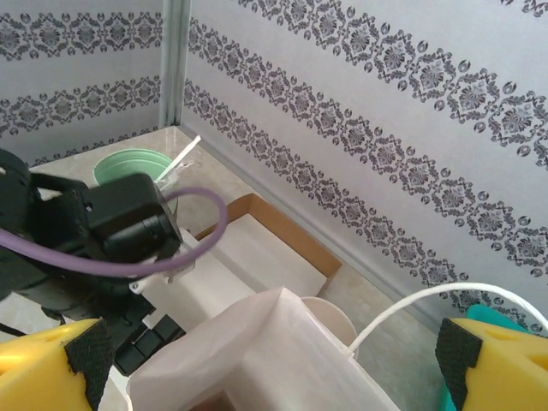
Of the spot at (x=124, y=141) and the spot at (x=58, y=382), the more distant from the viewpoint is the spot at (x=124, y=141).
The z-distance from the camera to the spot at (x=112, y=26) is 62.1 centimetres.
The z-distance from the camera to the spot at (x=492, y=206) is 47.4 centimetres.
